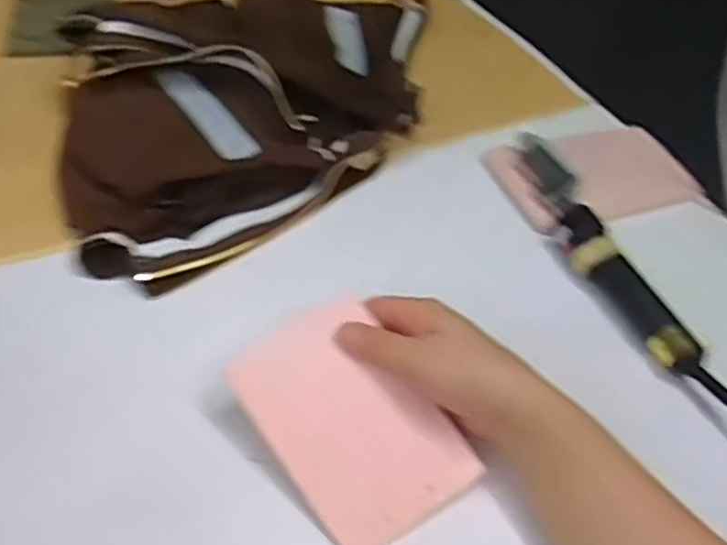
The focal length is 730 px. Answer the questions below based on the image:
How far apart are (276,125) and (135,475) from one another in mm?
325

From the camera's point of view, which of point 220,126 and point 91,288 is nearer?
point 91,288

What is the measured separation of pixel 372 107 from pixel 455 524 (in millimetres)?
364

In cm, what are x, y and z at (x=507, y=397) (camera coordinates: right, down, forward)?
(8.7, 7.5, 44.0)

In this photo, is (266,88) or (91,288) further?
(266,88)

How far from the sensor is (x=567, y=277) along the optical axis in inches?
23.66

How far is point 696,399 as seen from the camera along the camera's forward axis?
1.732ft

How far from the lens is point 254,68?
25.61 inches

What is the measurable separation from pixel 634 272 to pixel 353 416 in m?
0.26

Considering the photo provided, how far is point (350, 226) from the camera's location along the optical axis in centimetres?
62.7

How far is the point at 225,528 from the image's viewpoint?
46.3 cm

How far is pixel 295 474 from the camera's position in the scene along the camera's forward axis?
1.470 ft

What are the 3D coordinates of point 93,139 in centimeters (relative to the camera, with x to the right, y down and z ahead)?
(-23.3, -11.4, 62.3)

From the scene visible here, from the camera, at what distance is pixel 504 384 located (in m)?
0.44

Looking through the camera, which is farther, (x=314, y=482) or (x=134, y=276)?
(x=134, y=276)

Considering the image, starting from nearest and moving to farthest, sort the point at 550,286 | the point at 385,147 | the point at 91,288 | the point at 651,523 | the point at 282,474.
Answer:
the point at 651,523, the point at 282,474, the point at 91,288, the point at 550,286, the point at 385,147

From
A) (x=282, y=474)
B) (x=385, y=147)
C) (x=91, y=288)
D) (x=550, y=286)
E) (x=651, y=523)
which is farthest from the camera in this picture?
(x=385, y=147)

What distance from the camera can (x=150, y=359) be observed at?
515 mm

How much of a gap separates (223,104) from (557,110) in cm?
36.5

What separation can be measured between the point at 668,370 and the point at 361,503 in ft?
0.83

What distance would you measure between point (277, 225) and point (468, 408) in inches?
9.58

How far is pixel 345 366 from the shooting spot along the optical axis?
0.47 metres

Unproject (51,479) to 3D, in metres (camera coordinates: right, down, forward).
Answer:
(-0.195, 0.130, 0.447)
